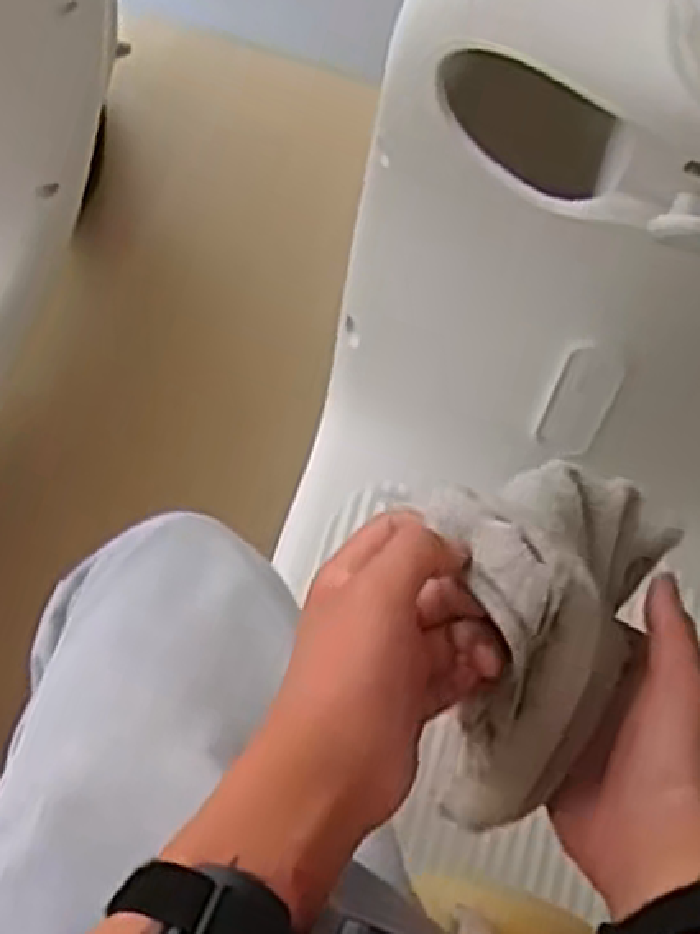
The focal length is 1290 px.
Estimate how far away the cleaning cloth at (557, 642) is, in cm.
54.6
